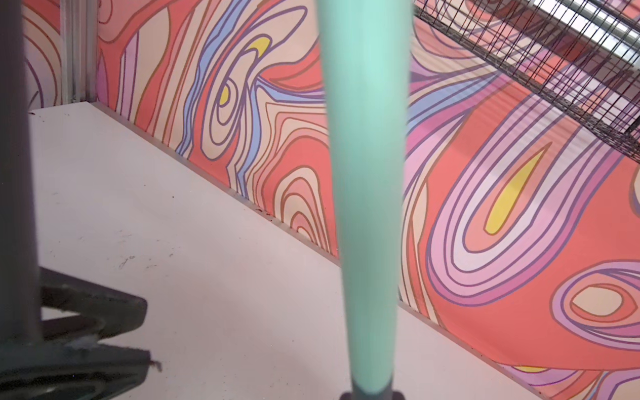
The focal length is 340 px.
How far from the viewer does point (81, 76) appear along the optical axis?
0.697m

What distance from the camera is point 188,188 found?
23.73 inches

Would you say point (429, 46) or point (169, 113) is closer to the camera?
point (429, 46)

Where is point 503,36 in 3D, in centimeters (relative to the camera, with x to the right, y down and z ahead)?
(24.1, -19.9, 42.5)

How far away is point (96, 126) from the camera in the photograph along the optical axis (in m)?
0.642

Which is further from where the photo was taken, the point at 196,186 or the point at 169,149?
the point at 169,149

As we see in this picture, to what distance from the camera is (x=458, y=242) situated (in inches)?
21.19

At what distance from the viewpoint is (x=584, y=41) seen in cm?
38.3

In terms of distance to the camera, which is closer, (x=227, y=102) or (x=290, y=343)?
(x=290, y=343)

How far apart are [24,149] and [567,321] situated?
2.167 ft

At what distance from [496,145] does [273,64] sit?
1.194 ft

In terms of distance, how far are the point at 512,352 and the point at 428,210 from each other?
29.1cm

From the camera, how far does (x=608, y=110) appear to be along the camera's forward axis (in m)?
0.388

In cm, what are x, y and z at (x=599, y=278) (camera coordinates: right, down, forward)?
(43.1, 11.2, 46.4)

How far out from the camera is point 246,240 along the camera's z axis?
1.842ft

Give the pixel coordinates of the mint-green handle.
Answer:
(366, 152)

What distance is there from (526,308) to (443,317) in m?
0.143

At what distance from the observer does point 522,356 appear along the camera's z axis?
1.808 feet
